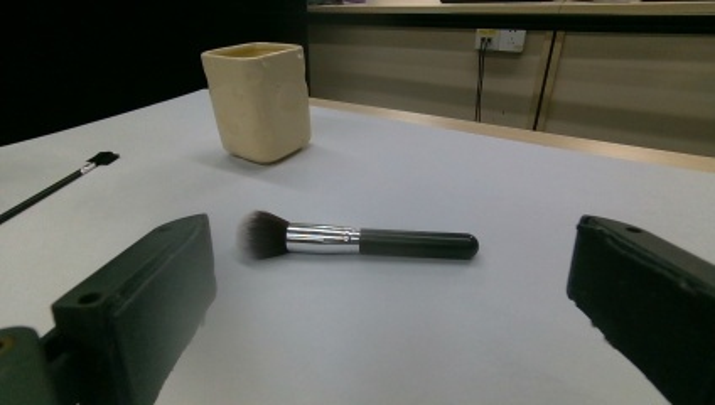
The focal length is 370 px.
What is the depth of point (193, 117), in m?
0.545
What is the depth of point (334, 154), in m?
0.405
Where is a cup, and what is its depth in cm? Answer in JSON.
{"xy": [253, 71], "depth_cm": 33.3}
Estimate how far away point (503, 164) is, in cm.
36.6
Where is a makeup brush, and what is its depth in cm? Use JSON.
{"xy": [277, 237], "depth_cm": 25.1}
